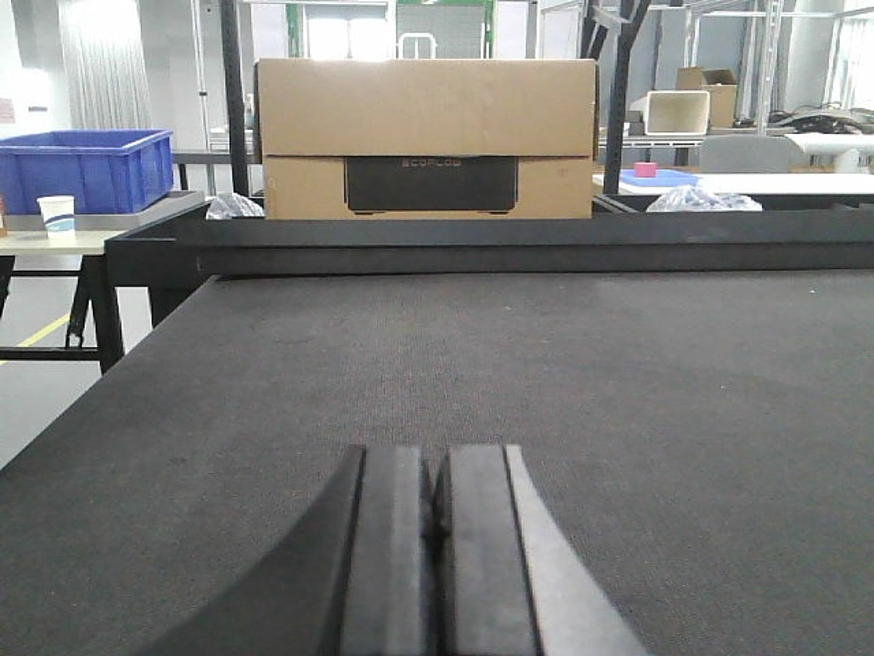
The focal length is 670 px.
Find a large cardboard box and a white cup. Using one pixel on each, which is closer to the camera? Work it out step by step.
Large cardboard box: at (426, 137), depth ≈ 105.0 cm
White cup: at (56, 208), depth ≈ 122.0 cm
Comparison: 105.0 < 122.0
Closer to the camera: large cardboard box
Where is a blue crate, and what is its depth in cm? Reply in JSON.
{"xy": [116, 171], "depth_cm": 121.6}
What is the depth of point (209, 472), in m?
0.442
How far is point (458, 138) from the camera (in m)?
1.057
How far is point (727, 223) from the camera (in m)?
0.990
